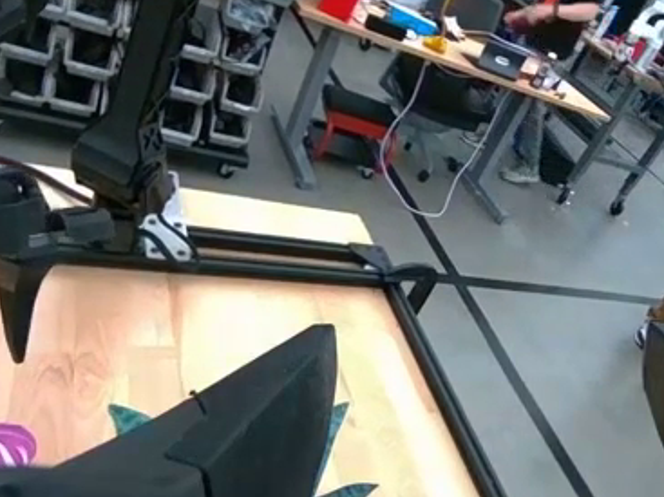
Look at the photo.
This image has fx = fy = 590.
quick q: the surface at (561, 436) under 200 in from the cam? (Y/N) Y.
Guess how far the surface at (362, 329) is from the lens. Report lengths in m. That's 0.792 m.
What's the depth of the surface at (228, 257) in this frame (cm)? It's about 79.5 cm away.
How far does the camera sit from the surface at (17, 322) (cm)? About 44.0 cm from the camera.
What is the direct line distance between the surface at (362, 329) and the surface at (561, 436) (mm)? That's roughly 1562 mm.
